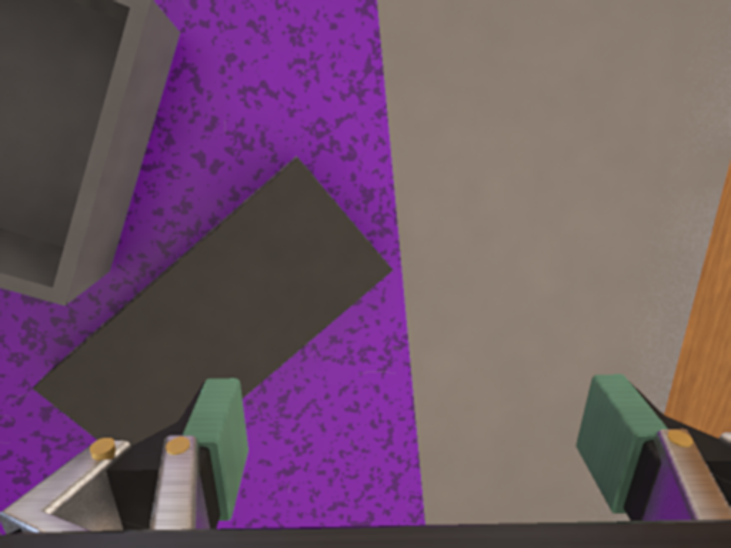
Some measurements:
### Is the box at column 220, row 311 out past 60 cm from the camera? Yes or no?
no

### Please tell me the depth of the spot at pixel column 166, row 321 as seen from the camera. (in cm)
roughly 27.6 cm

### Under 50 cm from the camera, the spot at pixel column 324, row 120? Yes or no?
yes

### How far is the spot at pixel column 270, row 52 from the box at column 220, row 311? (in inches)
roughly 5.7 in

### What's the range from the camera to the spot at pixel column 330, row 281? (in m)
roughly 0.287 m

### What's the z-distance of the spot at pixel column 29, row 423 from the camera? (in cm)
roughly 30.4 cm

